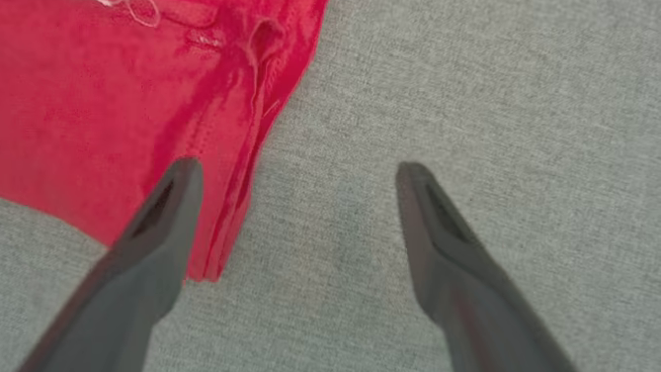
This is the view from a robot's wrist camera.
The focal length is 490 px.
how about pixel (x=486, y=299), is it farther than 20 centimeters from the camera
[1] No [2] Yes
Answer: 1
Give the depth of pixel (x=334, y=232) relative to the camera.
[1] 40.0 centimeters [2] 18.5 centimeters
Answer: 2
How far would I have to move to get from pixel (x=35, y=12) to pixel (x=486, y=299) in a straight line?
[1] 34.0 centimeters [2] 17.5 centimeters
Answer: 2
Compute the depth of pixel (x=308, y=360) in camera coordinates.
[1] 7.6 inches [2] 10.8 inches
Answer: 1
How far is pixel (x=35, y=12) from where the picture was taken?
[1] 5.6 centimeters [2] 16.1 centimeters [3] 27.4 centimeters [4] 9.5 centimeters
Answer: 2
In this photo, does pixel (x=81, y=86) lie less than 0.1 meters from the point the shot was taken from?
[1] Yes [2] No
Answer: 2
